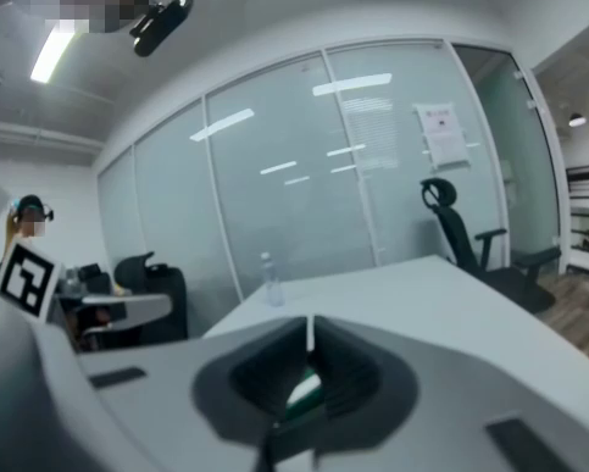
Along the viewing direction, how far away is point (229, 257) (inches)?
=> 56.0 inches
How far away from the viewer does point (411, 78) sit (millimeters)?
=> 919 millimeters
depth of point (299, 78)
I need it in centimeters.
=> 112.3 centimeters
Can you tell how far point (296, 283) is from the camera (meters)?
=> 0.992 meters
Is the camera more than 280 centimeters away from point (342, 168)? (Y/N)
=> N
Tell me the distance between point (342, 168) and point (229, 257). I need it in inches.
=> 42.1 inches
